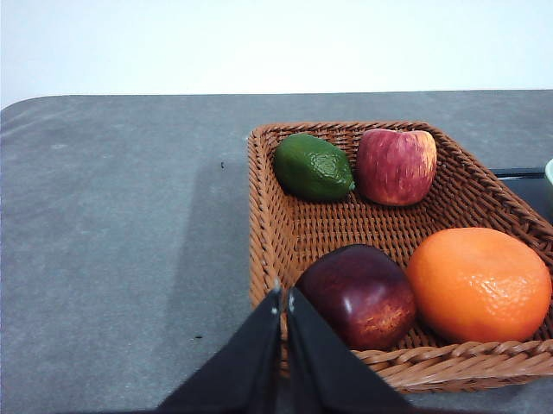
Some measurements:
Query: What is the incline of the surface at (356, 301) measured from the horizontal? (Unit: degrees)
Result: About 31°
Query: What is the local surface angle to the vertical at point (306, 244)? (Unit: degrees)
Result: About 90°
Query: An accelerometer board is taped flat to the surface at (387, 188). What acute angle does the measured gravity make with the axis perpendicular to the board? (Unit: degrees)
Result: About 89°
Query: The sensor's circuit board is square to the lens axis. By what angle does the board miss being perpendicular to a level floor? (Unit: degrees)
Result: About 33°
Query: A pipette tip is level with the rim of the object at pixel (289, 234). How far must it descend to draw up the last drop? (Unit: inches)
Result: About 2.2 inches
